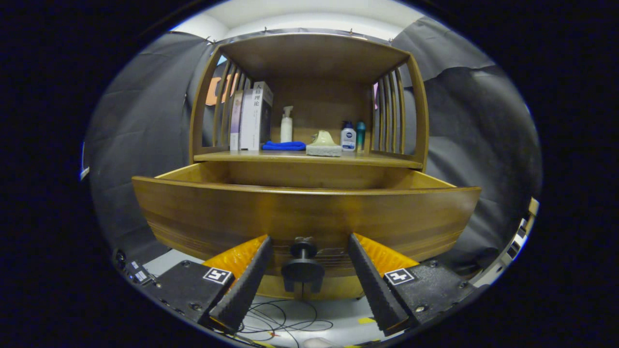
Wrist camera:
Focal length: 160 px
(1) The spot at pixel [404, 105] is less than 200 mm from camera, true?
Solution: no
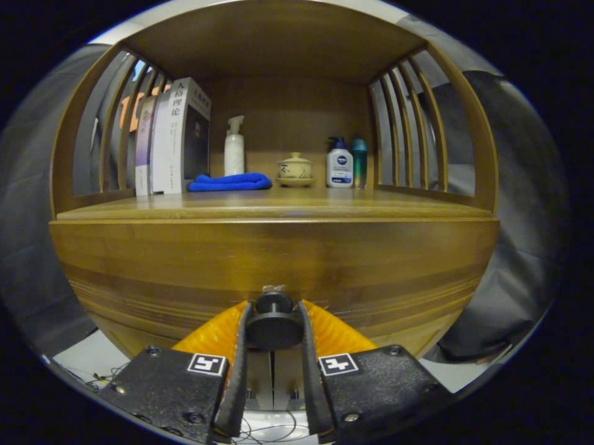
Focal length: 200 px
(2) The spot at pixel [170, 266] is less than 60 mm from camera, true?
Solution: no
